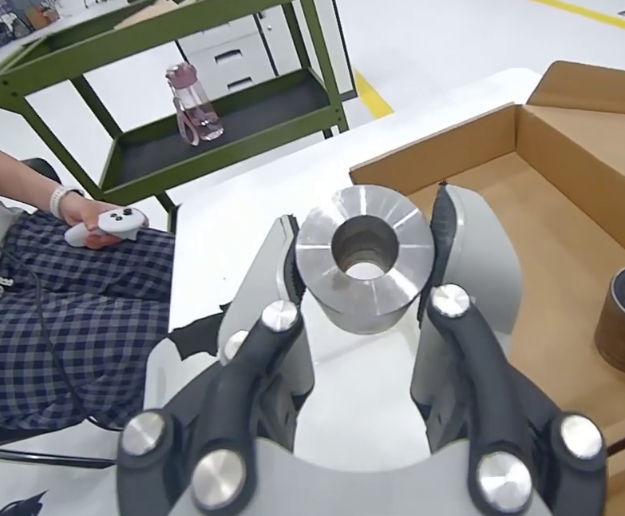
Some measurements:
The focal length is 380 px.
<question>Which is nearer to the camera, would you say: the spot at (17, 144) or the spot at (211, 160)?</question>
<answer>the spot at (211, 160)</answer>
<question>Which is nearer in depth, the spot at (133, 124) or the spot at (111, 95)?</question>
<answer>the spot at (133, 124)</answer>
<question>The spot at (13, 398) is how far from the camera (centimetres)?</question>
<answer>57 cm</answer>
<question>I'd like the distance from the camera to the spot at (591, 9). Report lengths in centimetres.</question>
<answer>191 cm</answer>
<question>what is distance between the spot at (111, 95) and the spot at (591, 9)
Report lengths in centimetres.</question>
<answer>348 cm</answer>
